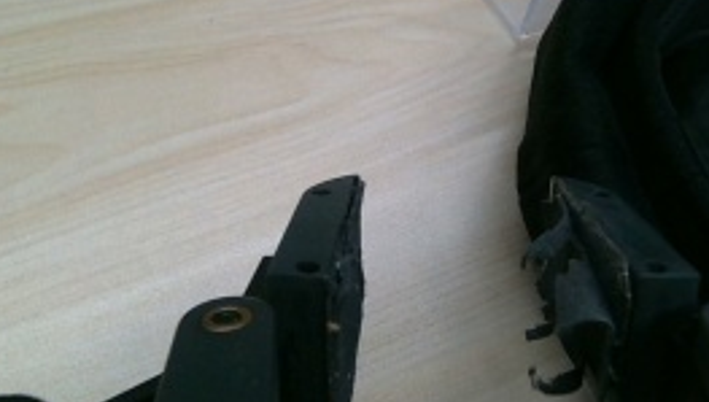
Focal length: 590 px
Between pixel (39, 314) and pixel (289, 292), the lens is nearest to pixel (289, 292).
Straight-line distance, pixel (31, 343) to pixel (376, 322): 88 mm.
Pixel (462, 117) is at a depth of 197 mm.
A string stretched from pixel (39, 314) to pixel (1, 1) would measure 122 mm.
Pixel (376, 322) appears at a camera distance of 161 mm.
Of pixel (31, 343) and pixel (1, 1), the more remote from the camera is pixel (1, 1).
Seen from the camera, pixel (125, 244) lies at a depth of 171 mm.
